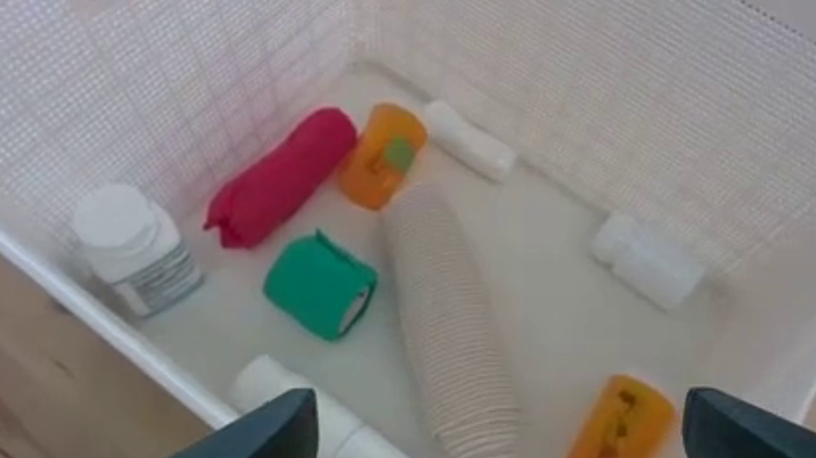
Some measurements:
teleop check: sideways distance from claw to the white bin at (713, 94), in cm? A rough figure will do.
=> Right by 12 centimetres
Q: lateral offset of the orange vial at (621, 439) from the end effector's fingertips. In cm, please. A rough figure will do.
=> Right by 8 centimetres
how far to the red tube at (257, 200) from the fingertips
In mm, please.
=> About 343 millimetres
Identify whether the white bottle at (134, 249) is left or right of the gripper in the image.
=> Left
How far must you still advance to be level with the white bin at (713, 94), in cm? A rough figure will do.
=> About 27 centimetres
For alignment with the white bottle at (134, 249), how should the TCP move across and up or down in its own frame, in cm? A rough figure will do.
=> Left by 19 centimetres / down by 3 centimetres
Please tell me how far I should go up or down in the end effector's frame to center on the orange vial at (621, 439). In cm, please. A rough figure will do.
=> Down by 14 centimetres
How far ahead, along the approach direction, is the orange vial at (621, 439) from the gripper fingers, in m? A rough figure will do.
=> About 0.23 metres
